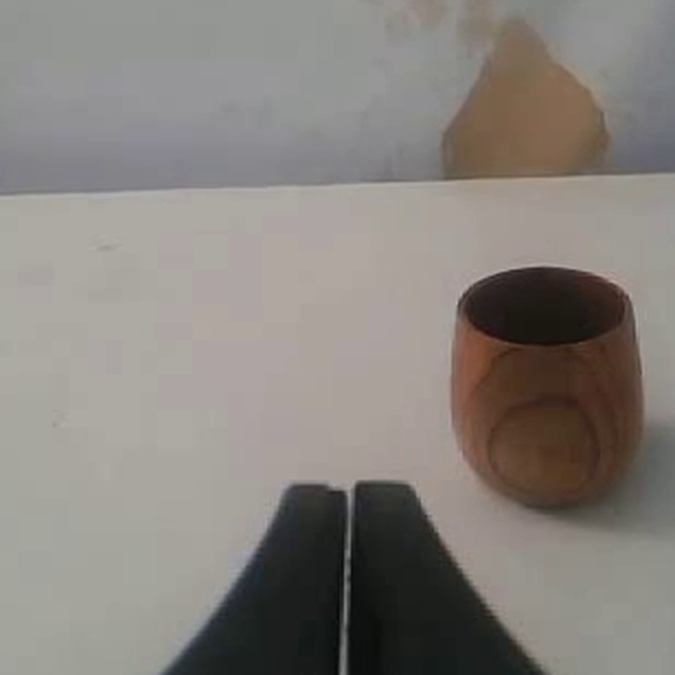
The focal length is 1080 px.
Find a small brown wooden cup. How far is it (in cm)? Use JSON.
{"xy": [544, 371], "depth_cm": 38.7}
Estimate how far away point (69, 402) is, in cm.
52.7
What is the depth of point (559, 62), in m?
0.735
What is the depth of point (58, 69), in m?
0.788
